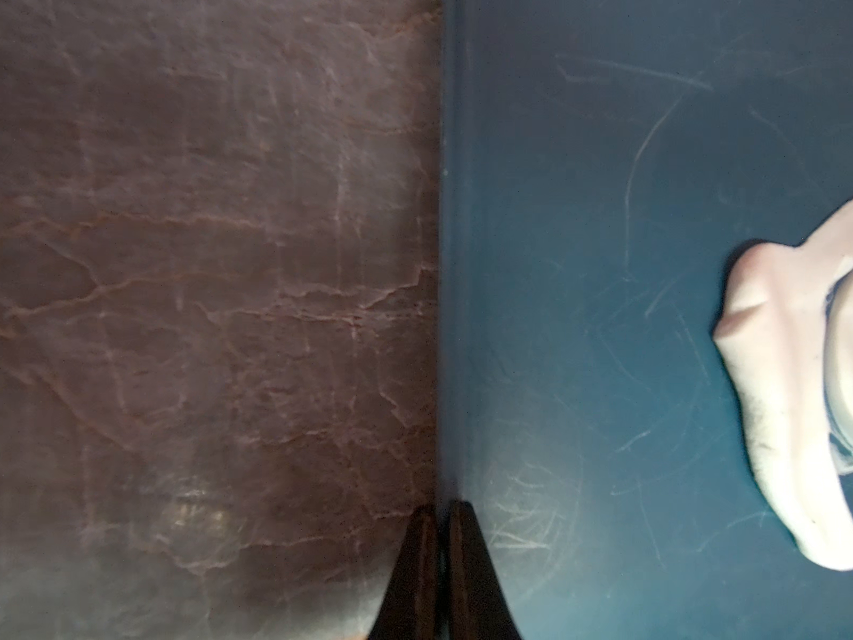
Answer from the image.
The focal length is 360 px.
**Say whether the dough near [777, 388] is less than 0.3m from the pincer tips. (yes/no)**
Yes.

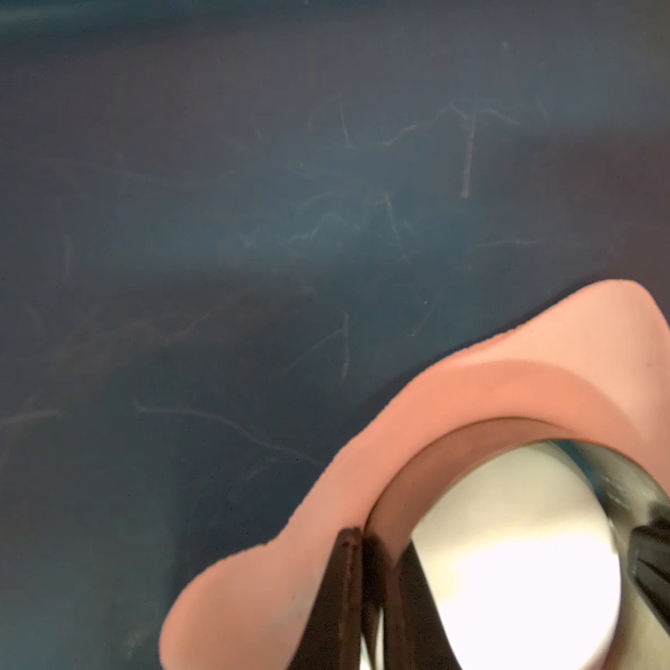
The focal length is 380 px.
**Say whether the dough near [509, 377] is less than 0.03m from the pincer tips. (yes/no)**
No.

